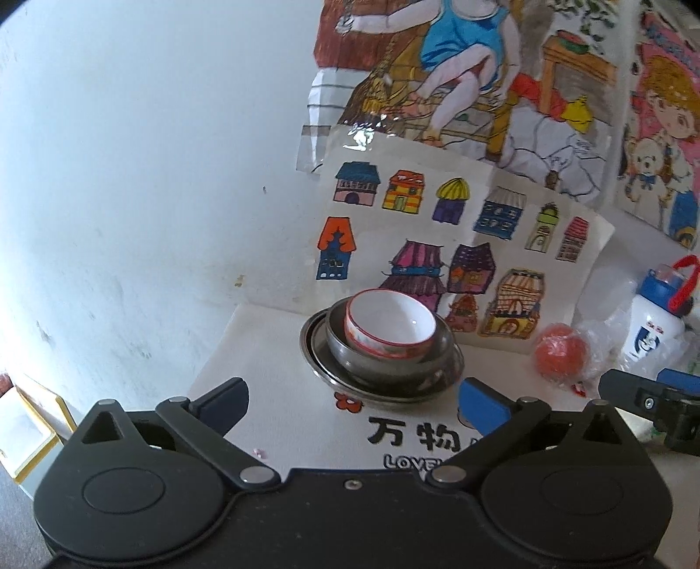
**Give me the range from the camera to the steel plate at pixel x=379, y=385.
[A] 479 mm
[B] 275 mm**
B

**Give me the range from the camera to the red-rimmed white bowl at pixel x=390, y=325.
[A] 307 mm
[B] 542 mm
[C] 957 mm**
A

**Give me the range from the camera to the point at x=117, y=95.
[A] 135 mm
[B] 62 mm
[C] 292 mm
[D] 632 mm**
C

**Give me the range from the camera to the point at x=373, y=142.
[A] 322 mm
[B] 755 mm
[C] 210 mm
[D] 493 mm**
A

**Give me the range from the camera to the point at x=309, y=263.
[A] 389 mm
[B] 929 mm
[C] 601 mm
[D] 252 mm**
A

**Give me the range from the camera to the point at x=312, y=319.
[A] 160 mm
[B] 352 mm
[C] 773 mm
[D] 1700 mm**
B

